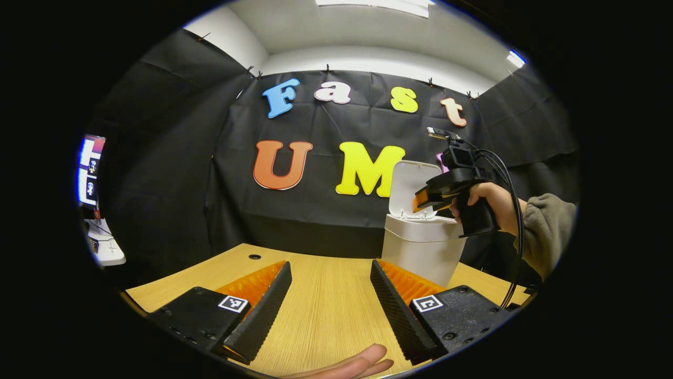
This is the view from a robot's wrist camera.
Which is at less depth: pixel [247, 226] or pixel [324, 317]?
Pixel [324, 317].
From the camera, how far is pixel [411, 129]? A rough figure will do. Say it as you would aloud.
Eighty-one centimetres.
Figure out whether pixel [353, 311] or pixel [371, 240] is nearer the camera.
Pixel [353, 311].
